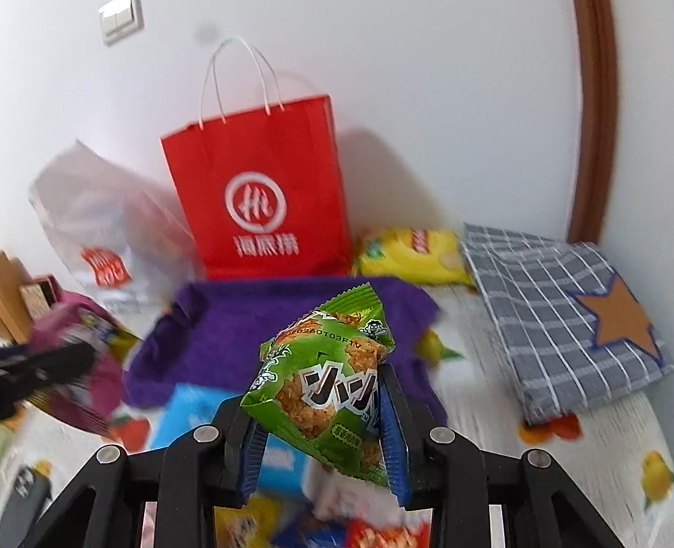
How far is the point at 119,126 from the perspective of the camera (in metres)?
0.463

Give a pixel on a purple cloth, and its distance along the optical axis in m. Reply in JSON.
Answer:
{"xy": [264, 320], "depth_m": 0.453}

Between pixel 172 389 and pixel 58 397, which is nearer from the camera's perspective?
pixel 58 397

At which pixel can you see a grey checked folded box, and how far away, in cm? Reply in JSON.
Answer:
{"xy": [564, 309], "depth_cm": 37.7}

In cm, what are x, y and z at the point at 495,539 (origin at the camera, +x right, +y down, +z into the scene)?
(13.9, 22.2, 18.8)

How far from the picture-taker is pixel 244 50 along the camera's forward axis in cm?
40.9

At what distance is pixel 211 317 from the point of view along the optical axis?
470 mm

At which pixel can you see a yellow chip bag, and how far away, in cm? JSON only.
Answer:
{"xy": [414, 255], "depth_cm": 47.7}

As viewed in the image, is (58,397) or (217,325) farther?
(217,325)

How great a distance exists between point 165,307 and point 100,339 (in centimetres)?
39.4

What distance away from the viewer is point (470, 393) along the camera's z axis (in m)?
0.320

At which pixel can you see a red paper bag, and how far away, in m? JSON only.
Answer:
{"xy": [264, 196], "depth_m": 0.411}

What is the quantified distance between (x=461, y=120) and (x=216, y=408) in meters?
0.519

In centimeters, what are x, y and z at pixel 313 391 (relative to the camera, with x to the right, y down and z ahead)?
(-0.7, 3.4, 9.1)

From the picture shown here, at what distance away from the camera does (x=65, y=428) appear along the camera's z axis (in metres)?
0.301

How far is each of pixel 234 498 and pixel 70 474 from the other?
40.3cm

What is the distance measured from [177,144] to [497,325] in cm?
45.6

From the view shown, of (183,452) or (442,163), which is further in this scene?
(442,163)

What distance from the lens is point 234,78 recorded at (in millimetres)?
434

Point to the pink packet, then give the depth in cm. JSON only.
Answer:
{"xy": [104, 384], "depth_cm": 14.2}

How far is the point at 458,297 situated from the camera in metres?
0.450

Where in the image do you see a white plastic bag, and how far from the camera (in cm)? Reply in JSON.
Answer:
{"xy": [104, 223], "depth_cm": 39.0}

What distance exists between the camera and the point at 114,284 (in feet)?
1.516
